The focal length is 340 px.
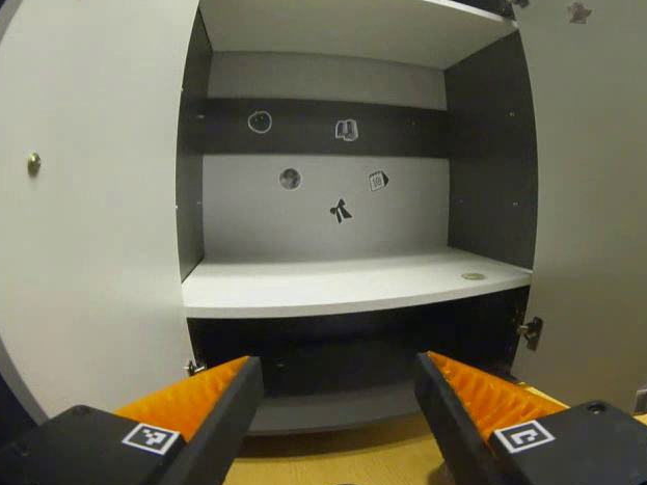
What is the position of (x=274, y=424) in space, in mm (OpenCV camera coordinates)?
(-65, 270, 369)

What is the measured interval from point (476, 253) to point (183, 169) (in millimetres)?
522

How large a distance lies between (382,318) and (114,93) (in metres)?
0.62

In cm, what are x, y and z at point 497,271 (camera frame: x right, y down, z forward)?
(26.0, 5.6, 44.8)

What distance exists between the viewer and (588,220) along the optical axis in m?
0.31

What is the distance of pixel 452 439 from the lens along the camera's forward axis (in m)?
0.09

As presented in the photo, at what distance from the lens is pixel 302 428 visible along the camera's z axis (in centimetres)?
36.3

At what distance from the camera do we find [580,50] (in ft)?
0.84

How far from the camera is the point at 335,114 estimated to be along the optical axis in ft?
1.93

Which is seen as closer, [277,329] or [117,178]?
[117,178]

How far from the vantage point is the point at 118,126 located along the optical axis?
6.70 inches

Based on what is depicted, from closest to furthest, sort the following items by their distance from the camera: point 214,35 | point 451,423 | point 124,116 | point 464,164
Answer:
point 451,423
point 124,116
point 214,35
point 464,164

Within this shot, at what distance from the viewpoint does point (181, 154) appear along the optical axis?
400 millimetres

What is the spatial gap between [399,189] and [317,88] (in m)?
0.28

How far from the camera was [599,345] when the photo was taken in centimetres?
28.4

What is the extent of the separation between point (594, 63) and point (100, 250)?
1.730 feet

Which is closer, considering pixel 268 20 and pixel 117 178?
pixel 117 178

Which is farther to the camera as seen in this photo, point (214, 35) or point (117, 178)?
point (214, 35)

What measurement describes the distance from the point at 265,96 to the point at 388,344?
22.95 inches

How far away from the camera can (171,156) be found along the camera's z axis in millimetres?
288

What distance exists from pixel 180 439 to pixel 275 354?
51.0cm

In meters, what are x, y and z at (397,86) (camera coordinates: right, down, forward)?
(0.149, -0.356, 0.593)

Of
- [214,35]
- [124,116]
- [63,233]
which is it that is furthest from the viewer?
[214,35]
